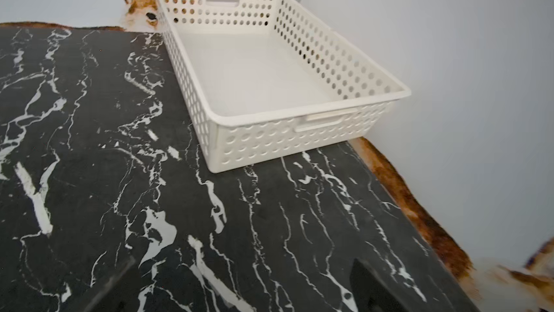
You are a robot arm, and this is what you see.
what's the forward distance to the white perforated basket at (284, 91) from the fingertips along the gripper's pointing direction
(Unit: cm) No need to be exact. 28 cm
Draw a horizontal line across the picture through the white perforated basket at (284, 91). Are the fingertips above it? no
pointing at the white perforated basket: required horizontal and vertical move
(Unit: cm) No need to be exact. right 6 cm, then up 0 cm
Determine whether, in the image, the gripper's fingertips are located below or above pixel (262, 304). above
